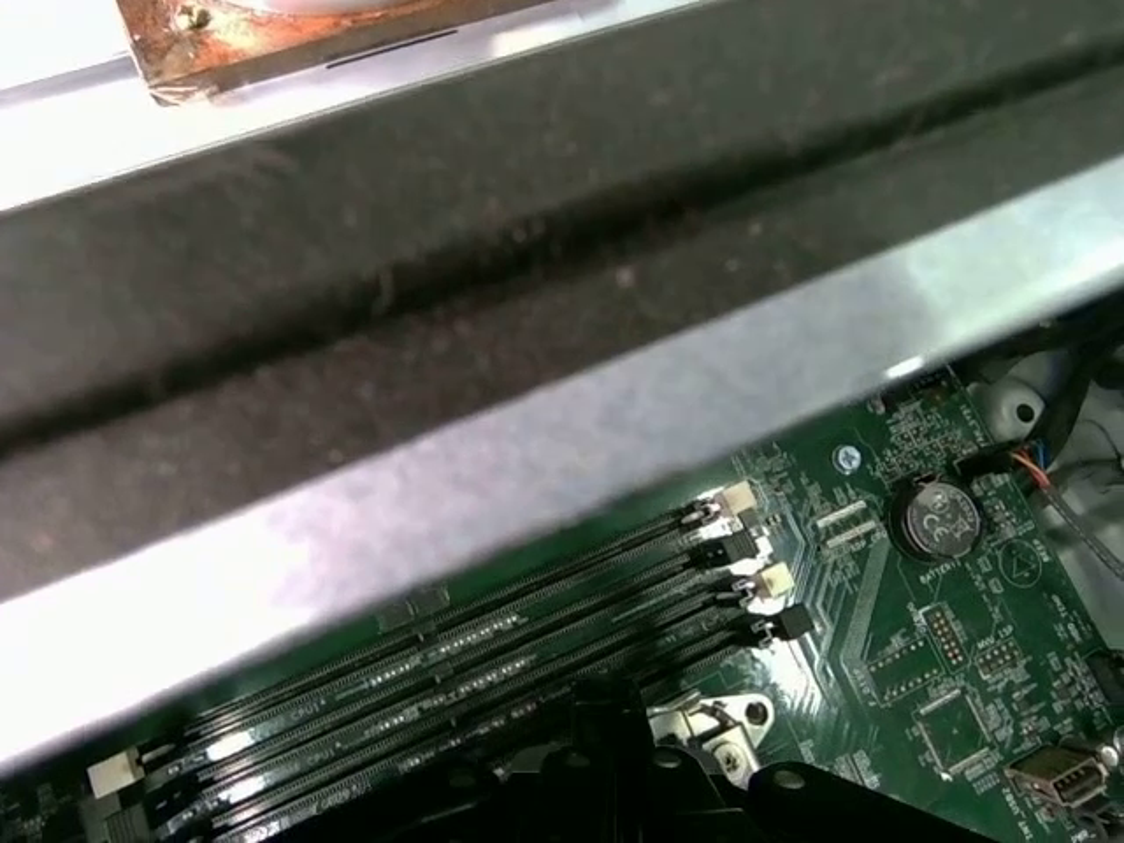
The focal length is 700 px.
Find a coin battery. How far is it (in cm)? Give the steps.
Location: (935, 517)
Edge pixels: (894, 520), (980, 520)
Apparent span = 980 - 894 = 86 px
Physical span ~ 2.3 cm
Depth = focal length * physical span / apparent span = 700 * 2.3 / 86 = 18.7 cm
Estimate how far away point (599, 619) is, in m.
0.169
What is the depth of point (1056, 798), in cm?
16.1
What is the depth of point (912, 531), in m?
0.179
